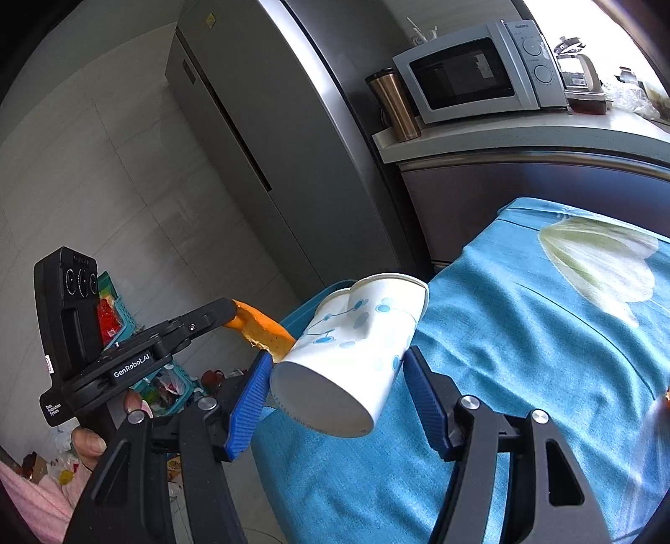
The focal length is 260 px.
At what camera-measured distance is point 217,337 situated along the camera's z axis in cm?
140.1

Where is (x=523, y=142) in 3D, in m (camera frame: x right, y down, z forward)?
(0.358, -0.283, 0.336)

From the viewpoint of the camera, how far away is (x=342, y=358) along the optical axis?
0.100 meters

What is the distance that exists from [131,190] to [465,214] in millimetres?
1475

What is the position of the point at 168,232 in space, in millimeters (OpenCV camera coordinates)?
(-891, -307, 1126)

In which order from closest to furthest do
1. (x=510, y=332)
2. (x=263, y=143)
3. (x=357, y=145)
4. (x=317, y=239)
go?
(x=510, y=332)
(x=357, y=145)
(x=263, y=143)
(x=317, y=239)

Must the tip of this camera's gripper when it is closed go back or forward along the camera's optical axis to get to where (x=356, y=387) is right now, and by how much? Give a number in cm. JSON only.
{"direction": "back", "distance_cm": 3.6}

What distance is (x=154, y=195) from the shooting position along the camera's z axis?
103.5 centimetres

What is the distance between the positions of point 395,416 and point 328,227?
2.518 ft

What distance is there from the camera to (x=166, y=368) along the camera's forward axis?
1.048m

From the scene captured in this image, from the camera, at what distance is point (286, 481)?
15.6 cm

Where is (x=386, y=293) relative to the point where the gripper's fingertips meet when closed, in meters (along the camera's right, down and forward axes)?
(0.025, -0.035, 0.005)

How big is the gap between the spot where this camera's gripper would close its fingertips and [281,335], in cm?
10.5

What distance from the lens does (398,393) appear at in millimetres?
180

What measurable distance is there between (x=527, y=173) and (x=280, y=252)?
119.8 centimetres

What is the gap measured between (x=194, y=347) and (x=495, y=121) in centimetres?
166.7

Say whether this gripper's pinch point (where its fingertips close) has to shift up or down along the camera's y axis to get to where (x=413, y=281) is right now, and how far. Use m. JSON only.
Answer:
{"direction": "up", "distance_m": 0.041}

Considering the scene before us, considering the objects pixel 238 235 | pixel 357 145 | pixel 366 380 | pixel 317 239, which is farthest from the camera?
pixel 238 235

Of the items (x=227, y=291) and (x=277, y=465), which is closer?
(x=277, y=465)

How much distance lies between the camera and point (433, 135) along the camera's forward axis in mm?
502

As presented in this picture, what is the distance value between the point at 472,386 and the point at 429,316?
0.264 feet

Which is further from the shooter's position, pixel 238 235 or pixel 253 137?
pixel 238 235

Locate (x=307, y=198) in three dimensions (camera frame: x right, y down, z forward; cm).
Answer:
(-10.0, -31.0, 83.4)

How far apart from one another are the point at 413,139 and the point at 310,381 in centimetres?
66.3

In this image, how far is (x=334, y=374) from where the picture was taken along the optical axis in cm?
9.3

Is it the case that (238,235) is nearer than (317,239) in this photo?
No

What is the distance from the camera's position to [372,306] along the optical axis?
12.7 centimetres
